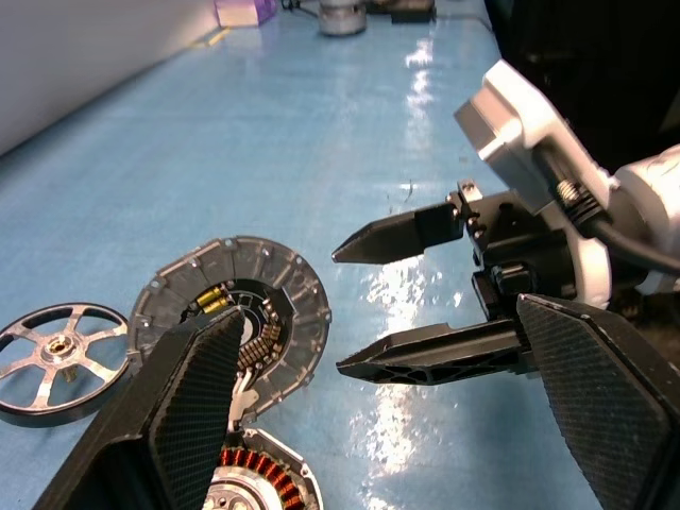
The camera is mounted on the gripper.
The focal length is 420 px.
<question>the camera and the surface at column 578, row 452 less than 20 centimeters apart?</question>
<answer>Yes</answer>
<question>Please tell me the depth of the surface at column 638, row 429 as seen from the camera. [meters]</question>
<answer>0.065</answer>
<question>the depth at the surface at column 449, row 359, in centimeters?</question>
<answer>15.4</answer>
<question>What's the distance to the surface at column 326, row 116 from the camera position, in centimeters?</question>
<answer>50.0</answer>
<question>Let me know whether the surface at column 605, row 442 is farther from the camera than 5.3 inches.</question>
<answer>No</answer>
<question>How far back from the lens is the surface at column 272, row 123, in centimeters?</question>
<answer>49.2</answer>
